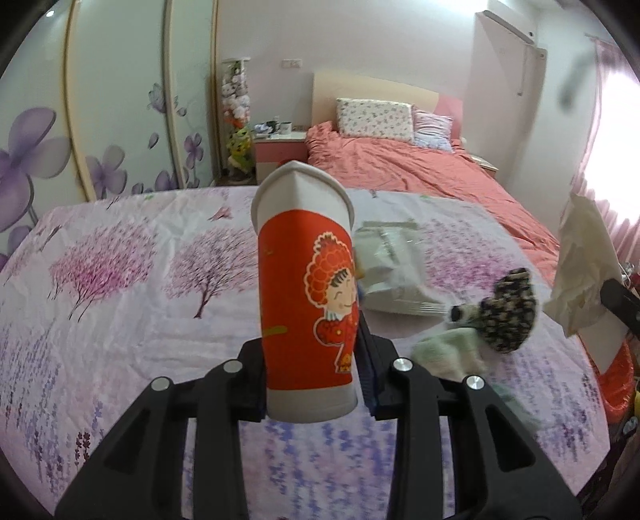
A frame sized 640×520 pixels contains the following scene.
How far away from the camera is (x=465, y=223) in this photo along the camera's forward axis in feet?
1.279

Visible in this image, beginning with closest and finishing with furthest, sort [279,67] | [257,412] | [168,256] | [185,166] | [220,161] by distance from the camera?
1. [257,412]
2. [168,256]
3. [185,166]
4. [279,67]
5. [220,161]

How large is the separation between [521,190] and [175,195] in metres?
3.407

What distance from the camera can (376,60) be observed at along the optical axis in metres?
1.594

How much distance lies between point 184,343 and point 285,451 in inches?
5.02

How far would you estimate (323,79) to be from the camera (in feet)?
5.469

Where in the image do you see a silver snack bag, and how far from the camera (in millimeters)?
(390, 272), 222 millimeters

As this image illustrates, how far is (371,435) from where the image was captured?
0.145 meters

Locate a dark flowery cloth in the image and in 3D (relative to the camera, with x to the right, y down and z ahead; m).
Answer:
(508, 316), at (0.171, 0.050, 0.170)

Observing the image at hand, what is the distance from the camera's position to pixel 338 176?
115.3cm

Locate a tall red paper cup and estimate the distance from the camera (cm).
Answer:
[306,288], 7.0 cm

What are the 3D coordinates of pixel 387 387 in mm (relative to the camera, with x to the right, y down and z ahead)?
(22, 40, 70)

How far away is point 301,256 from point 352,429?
5.93 inches

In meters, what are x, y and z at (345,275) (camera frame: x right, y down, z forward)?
(0.008, 0.004, 0.077)

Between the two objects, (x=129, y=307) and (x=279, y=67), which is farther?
(x=279, y=67)

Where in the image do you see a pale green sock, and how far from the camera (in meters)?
(448, 352), 0.174 meters

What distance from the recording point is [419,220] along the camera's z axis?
378 millimetres

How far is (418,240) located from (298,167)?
25.0 cm

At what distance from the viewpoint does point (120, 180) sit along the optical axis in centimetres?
80.3

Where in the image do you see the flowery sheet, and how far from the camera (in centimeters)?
[120, 288], 22.5 centimeters

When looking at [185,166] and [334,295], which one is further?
[185,166]

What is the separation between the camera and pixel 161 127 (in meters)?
1.059
